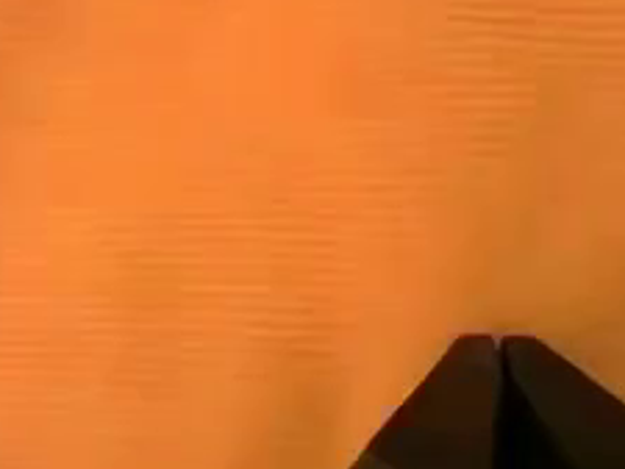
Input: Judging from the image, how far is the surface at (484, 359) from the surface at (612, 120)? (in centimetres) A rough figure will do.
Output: 5
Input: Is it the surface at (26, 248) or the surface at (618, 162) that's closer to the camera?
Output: surface at (618, 162)
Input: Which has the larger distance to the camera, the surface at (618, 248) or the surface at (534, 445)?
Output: surface at (618, 248)
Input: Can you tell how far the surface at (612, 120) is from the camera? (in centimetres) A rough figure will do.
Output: 13
